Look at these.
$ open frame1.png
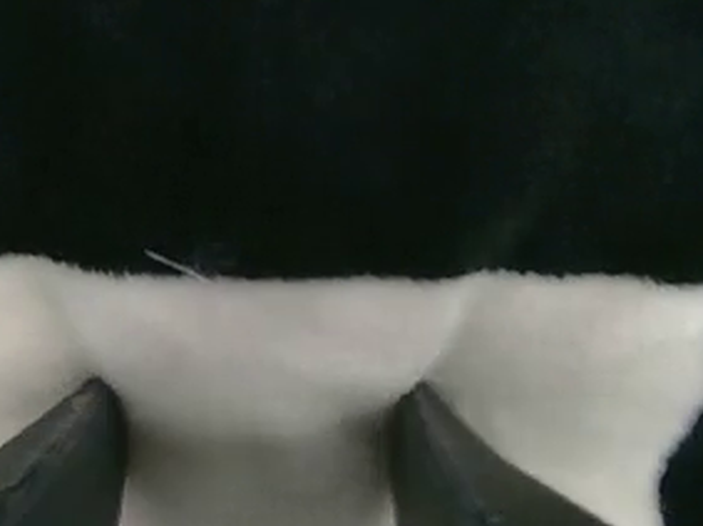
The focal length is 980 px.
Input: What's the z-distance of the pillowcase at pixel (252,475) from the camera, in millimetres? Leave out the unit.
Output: 146
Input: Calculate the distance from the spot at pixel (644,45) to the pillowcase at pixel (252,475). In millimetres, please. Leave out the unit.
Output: 82
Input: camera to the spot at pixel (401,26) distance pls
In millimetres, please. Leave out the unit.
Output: 128
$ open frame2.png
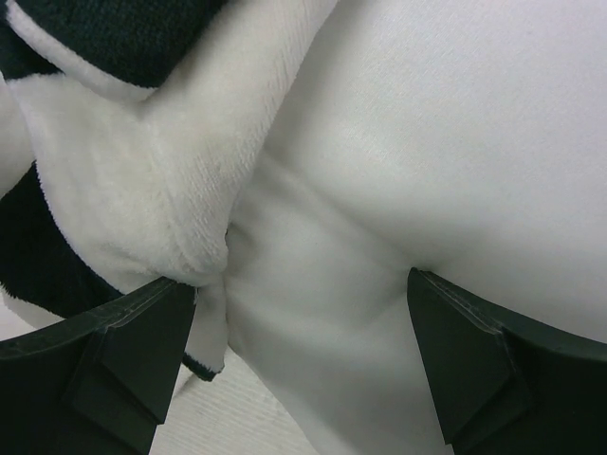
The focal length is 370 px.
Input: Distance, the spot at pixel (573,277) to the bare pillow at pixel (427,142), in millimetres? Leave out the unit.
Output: 66
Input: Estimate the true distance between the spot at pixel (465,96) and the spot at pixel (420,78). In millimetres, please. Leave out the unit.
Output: 16
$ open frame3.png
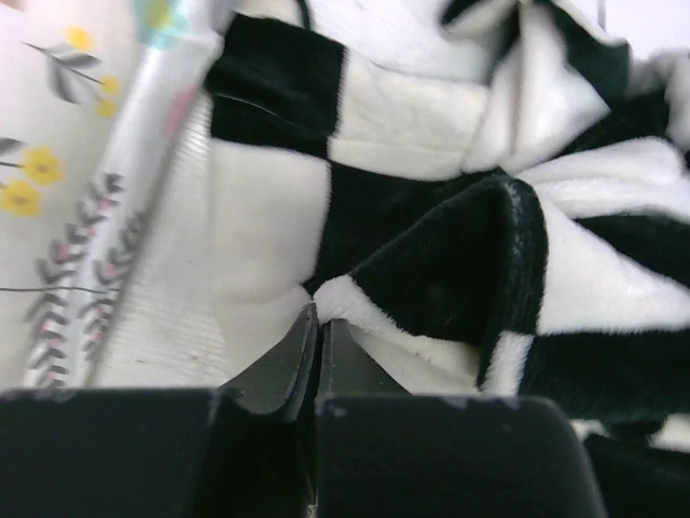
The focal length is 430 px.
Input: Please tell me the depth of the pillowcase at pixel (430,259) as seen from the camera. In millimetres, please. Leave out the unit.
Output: 133
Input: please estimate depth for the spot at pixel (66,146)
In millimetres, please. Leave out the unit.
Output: 161
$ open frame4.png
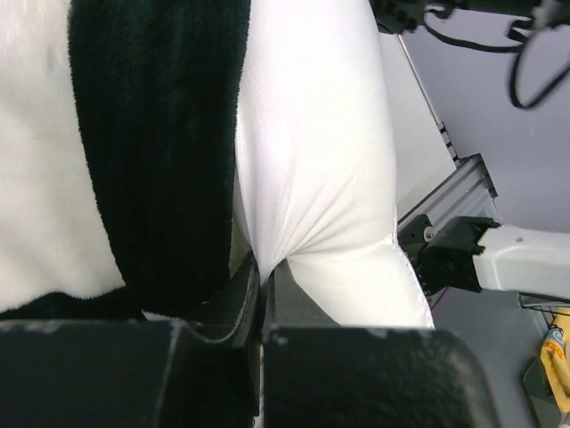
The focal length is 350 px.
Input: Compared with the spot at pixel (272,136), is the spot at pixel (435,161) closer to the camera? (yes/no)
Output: No
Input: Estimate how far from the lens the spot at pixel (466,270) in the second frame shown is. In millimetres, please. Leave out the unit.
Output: 133
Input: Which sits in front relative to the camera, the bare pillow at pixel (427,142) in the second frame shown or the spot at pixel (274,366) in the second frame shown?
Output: bare pillow at pixel (427,142) in the second frame shown
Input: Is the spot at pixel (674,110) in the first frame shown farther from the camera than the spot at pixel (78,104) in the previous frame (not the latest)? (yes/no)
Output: No
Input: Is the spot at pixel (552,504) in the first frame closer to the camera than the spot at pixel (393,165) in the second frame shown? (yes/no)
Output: Yes
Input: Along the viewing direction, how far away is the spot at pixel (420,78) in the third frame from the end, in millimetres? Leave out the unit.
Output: 121
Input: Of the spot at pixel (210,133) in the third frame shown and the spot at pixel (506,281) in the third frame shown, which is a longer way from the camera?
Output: spot at pixel (210,133) in the third frame shown
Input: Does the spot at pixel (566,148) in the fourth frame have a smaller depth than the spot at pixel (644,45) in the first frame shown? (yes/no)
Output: No
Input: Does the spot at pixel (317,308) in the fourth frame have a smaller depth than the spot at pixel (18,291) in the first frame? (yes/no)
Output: Yes
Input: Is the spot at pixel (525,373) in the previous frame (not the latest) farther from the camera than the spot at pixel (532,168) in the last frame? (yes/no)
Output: No
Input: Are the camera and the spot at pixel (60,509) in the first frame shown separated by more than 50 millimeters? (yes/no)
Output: Yes
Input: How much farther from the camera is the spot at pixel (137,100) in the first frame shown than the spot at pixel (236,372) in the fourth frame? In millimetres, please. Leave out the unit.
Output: 73
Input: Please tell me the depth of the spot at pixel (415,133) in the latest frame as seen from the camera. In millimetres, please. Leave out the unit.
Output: 591
